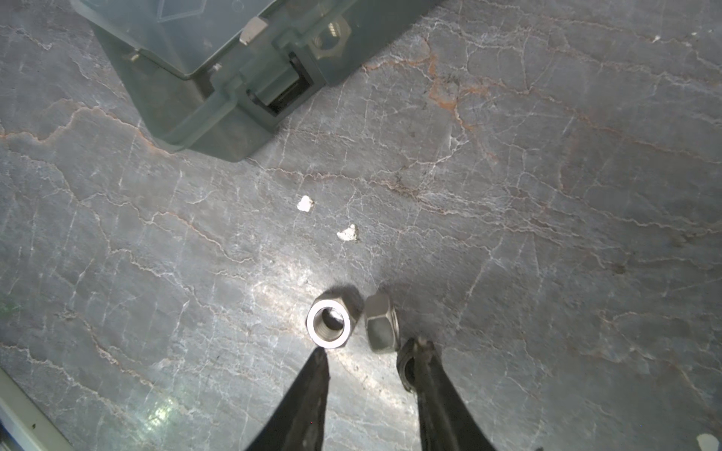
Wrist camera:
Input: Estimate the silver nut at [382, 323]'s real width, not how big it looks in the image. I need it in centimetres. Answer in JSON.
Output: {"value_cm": 1.4}
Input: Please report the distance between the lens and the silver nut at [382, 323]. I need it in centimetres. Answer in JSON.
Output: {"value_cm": 11.5}
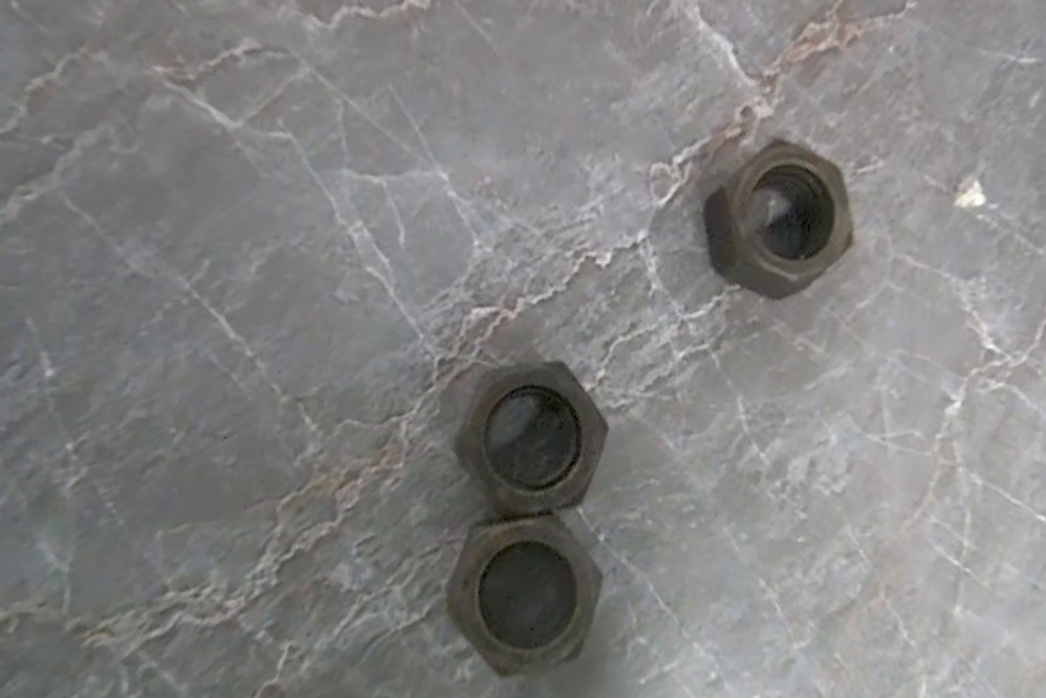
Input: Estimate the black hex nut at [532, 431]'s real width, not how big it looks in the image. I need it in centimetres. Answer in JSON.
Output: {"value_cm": 2.2}
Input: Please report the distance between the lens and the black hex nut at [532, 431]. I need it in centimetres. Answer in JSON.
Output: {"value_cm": 12.7}
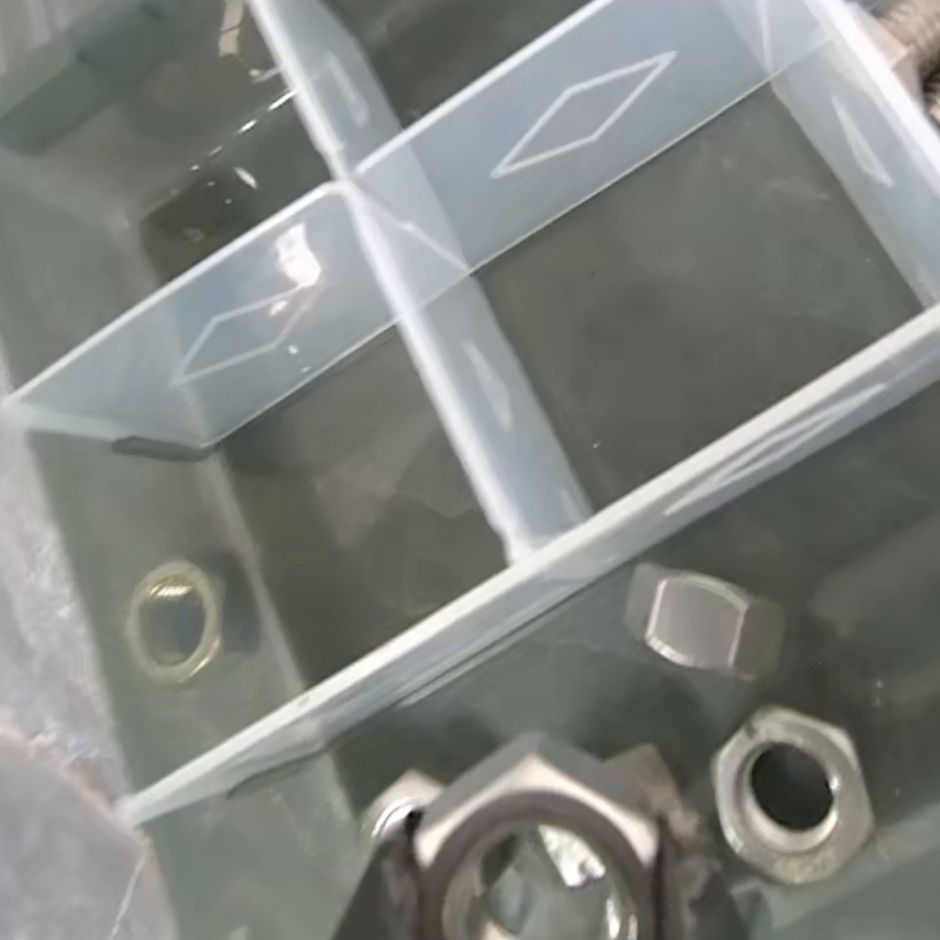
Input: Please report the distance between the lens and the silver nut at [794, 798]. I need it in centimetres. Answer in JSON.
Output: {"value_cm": 15.9}
